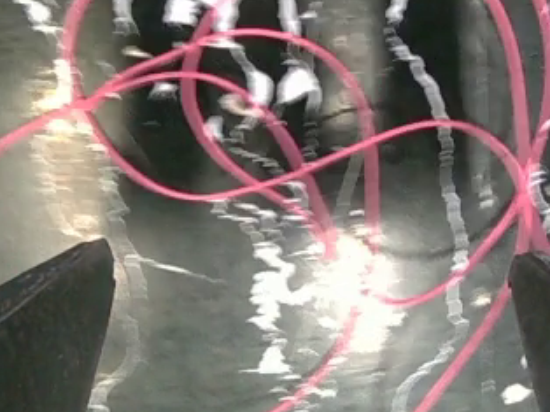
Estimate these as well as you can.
Is it more than 30cm from the camera to the point at (x=384, y=28)? Return JSON.
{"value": false}
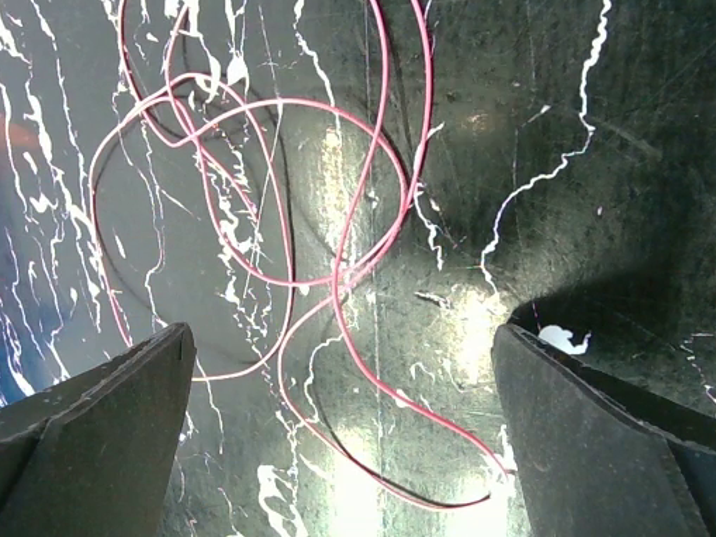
Is it more than 28cm from the camera to the point at (x=532, y=444)? Return JSON.
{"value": false}
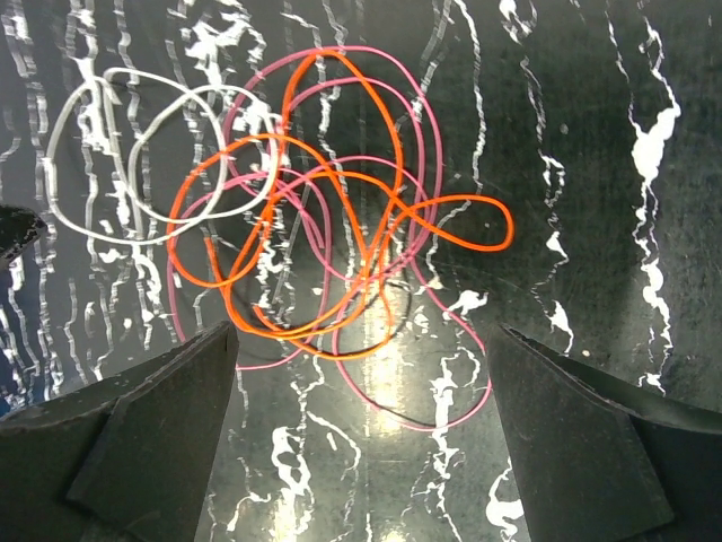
Is it more than 20cm from the camera to the point at (x=571, y=447)? Return JSON.
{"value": false}
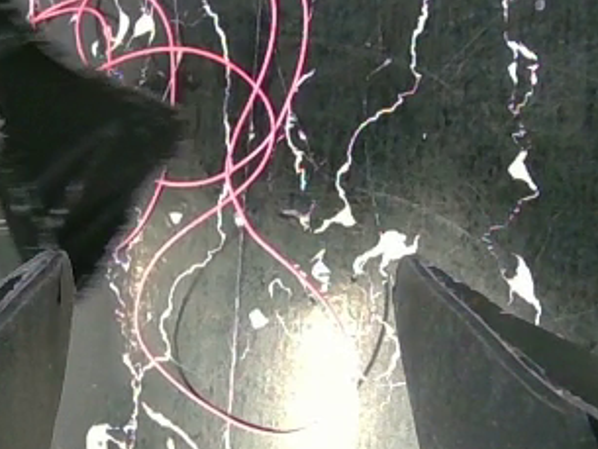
Is it more than 10cm from the camera to the point at (x=551, y=314)? Return JSON.
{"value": true}
